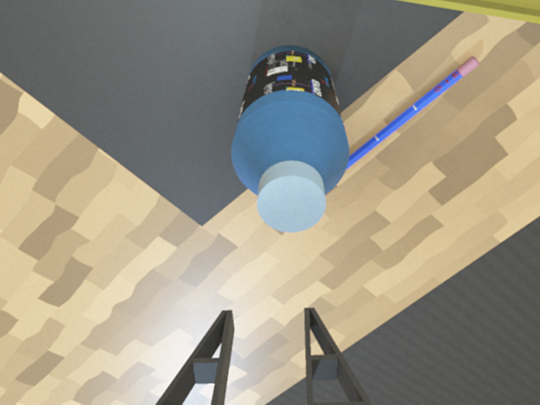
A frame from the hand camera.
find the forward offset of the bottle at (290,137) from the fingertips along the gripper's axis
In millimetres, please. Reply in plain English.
The forward offset of the bottle at (290,137) from the gripper's fingertips along the gripper's axis is 93 mm.

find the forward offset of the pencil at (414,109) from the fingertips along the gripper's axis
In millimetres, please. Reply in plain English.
The forward offset of the pencil at (414,109) from the gripper's fingertips along the gripper's axis is 210 mm.

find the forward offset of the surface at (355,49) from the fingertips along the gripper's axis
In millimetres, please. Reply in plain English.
The forward offset of the surface at (355,49) from the gripper's fingertips along the gripper's axis is 215 mm.

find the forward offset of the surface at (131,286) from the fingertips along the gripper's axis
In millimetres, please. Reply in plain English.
The forward offset of the surface at (131,286) from the gripper's fingertips along the gripper's axis is 220 mm.

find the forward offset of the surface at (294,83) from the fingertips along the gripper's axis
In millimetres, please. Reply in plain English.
The forward offset of the surface at (294,83) from the gripper's fingertips along the gripper's axis is 136 mm.

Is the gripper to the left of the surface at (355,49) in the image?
Yes.

